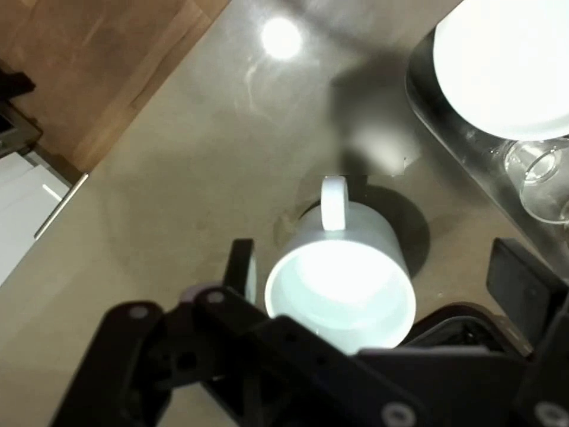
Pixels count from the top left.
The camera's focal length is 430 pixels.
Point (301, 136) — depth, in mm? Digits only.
289
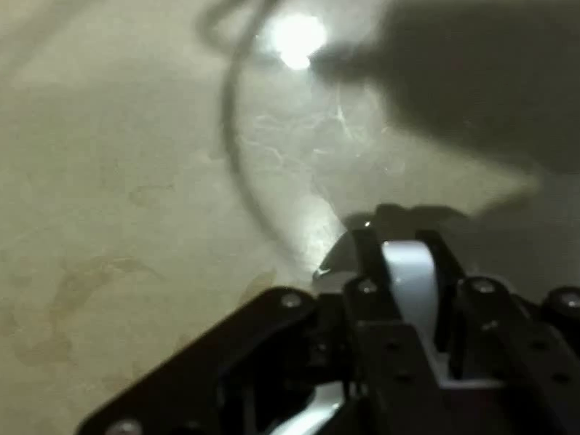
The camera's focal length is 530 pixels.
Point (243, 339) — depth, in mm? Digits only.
106
